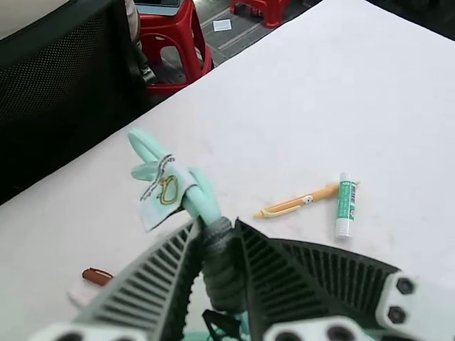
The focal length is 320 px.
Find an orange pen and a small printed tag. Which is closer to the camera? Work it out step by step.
Orange pen: pixel (295, 203), depth ≈ 42.6 cm
Small printed tag: pixel (160, 192), depth ≈ 14.7 cm
Comparison: 14.7 < 42.6
Closer: small printed tag
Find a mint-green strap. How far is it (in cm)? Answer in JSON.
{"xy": [202, 203], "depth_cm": 13.4}
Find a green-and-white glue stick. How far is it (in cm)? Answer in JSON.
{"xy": [346, 207], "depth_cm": 39.6}
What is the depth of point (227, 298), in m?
0.133
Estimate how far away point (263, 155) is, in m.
0.482
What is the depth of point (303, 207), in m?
0.431
